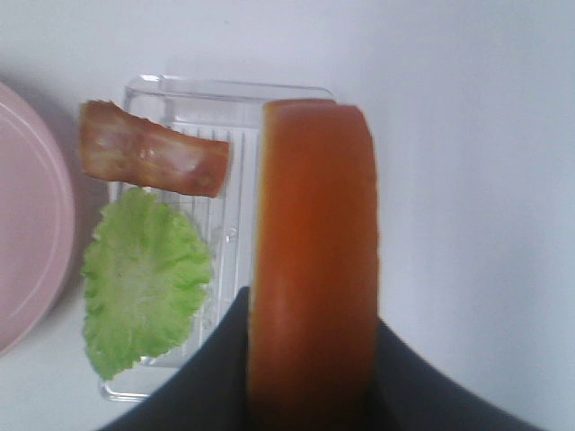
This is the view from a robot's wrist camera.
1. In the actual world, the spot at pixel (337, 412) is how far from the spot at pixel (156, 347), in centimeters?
Roughly 26.0 cm.
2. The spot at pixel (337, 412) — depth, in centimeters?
It's roughly 7.3 cm from the lens.
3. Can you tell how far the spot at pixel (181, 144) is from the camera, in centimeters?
About 31.7 cm.
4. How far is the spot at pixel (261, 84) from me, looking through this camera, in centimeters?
32.7 cm, roughly.
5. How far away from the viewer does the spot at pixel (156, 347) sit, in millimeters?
The spot at pixel (156, 347) sits about 306 mm away.
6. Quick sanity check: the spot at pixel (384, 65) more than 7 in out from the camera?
yes
